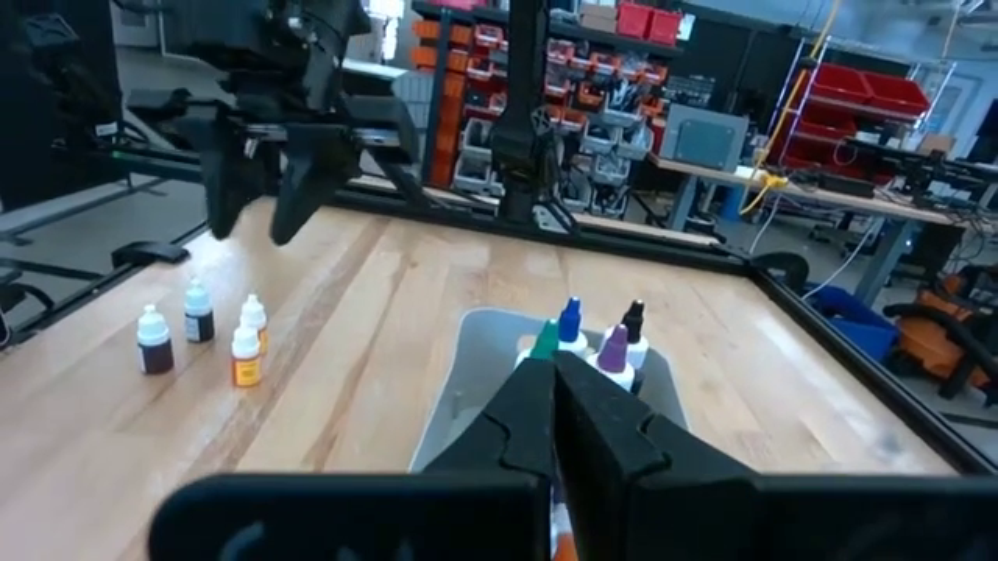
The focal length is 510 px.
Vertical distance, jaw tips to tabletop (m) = 0.18
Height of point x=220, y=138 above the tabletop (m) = 0.16
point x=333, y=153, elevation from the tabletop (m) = 0.16
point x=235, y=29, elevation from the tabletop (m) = 0.23
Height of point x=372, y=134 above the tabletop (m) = 0.18
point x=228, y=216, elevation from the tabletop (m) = 0.12
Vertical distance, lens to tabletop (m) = 0.24
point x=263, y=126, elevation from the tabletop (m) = 0.17
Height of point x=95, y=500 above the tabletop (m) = 0.00
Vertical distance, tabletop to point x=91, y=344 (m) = 0.00
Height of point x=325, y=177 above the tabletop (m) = 0.15
